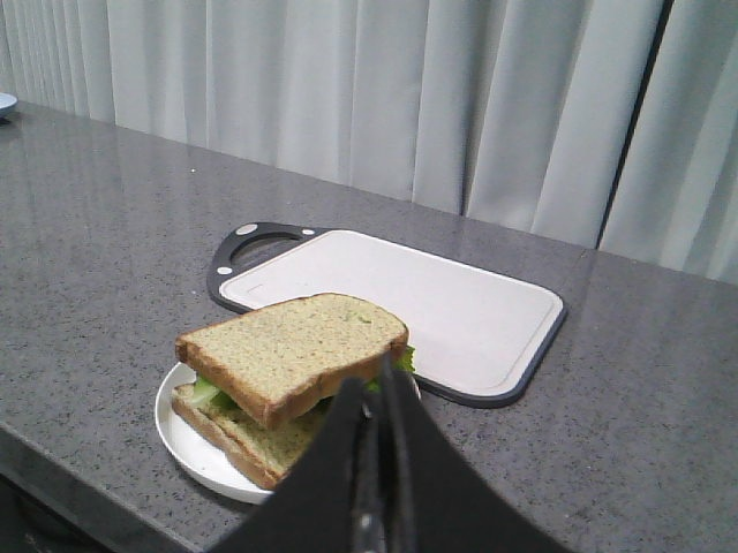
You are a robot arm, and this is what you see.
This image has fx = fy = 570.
Prompt: Tell me: the spot at (467, 302) or the spot at (371, 112), which is nearer the camera?
Response: the spot at (467, 302)

Prompt: Tell me: the spot at (132, 45) or the spot at (682, 363), which is nearer the camera?
Response: the spot at (682, 363)

Prompt: Tell me: the spot at (265, 42) or the spot at (340, 376), which is nearer the camera?
Response: the spot at (340, 376)

